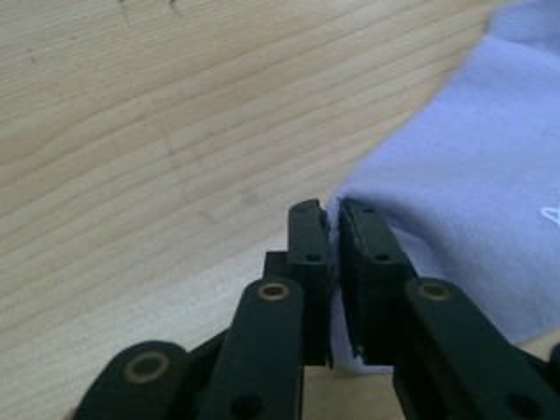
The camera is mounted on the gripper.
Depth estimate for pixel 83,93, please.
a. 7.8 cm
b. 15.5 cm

b.

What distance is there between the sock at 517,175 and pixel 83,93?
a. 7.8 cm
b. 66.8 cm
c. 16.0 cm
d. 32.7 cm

c.

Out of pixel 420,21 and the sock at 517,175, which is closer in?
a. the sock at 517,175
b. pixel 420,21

a.

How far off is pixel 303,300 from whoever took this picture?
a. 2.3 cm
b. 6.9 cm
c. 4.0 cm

b.

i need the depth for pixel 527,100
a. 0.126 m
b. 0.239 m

a.

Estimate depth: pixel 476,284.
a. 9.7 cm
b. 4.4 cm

a.

